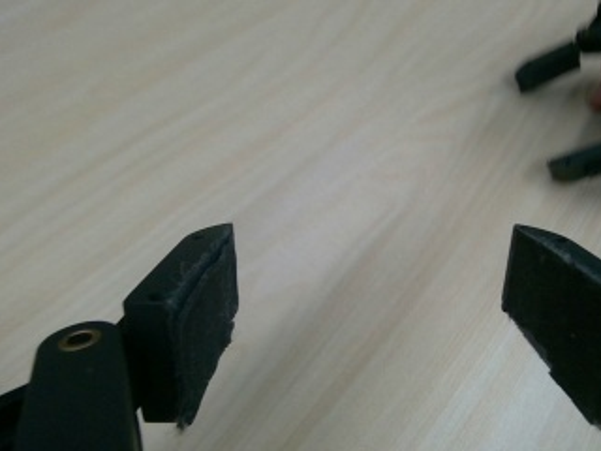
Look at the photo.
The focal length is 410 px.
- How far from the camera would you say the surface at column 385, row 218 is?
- 9.2 inches
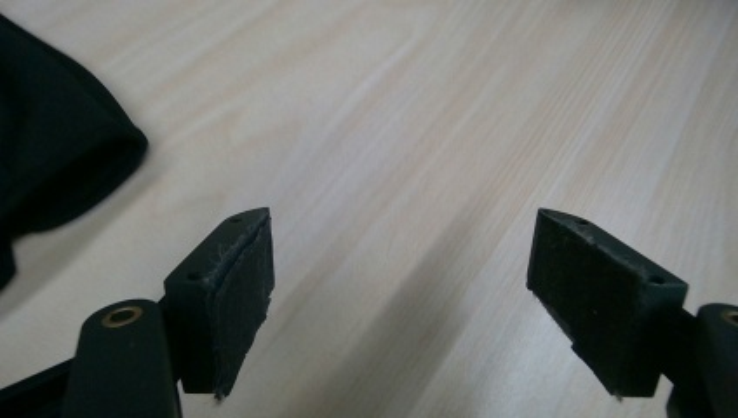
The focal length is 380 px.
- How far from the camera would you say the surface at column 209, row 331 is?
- 2.5 inches
